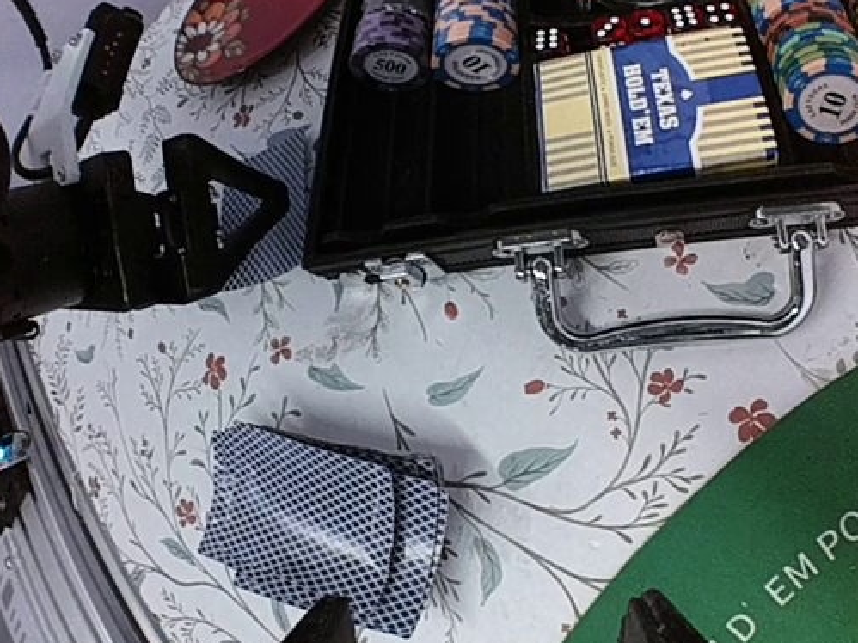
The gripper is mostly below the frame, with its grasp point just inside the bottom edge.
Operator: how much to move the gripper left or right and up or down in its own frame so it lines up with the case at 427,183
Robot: left 0.9 in and up 1.5 in
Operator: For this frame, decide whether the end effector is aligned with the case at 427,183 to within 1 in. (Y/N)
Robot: N
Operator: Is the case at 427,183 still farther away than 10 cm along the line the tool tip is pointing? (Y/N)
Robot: Y
